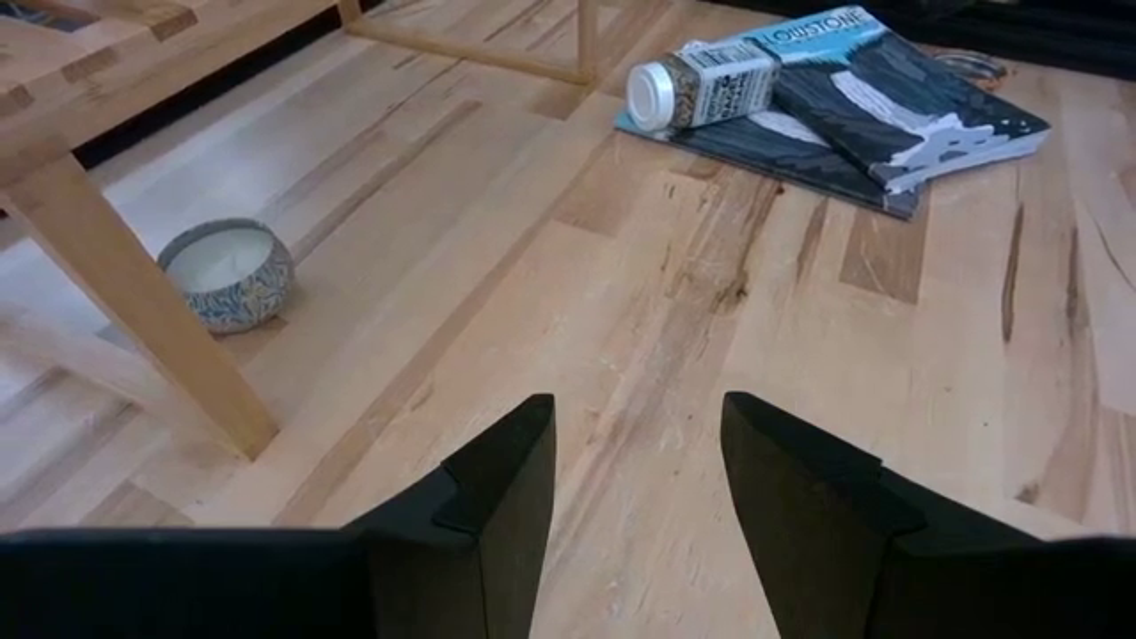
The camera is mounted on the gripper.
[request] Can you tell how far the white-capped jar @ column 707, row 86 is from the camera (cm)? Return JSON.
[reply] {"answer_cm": 39.4}
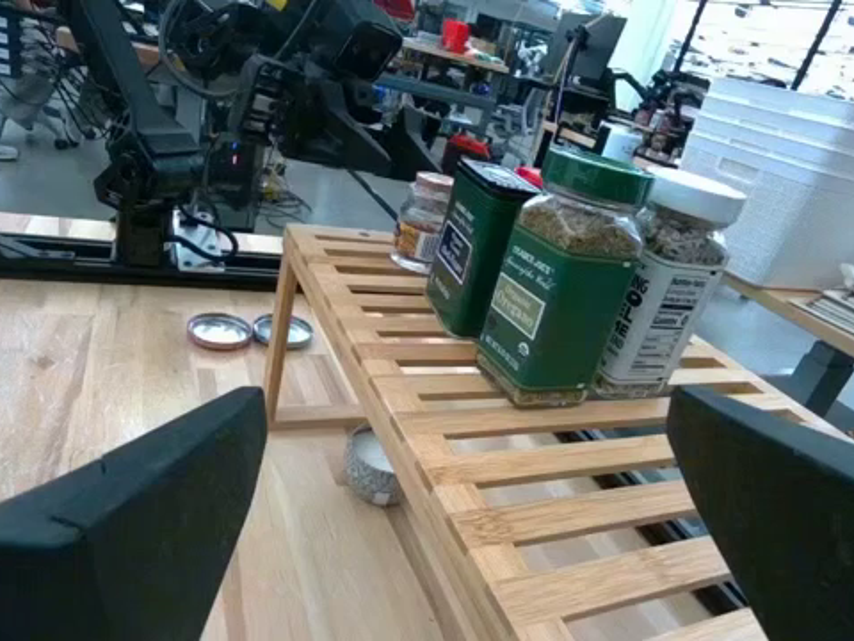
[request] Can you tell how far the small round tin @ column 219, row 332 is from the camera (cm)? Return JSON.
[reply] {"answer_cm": 56.9}
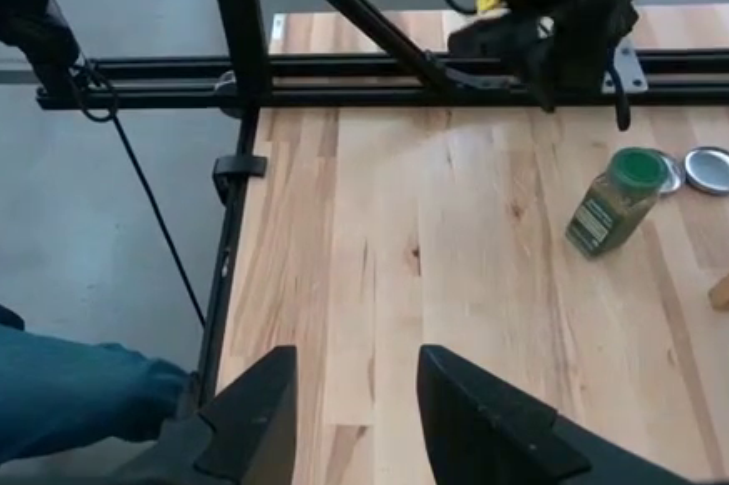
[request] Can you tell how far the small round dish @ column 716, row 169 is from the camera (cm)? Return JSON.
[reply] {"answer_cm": 55.8}
